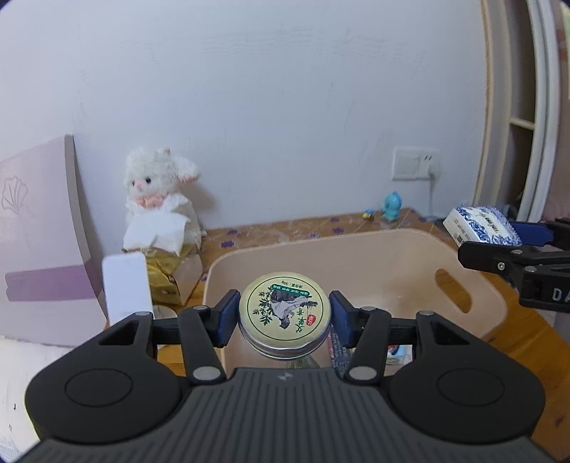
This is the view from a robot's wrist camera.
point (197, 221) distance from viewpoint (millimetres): 549
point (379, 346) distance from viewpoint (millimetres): 73
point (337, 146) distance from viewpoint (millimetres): 596
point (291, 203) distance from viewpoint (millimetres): 637
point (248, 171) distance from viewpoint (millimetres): 578
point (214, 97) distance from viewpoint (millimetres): 486
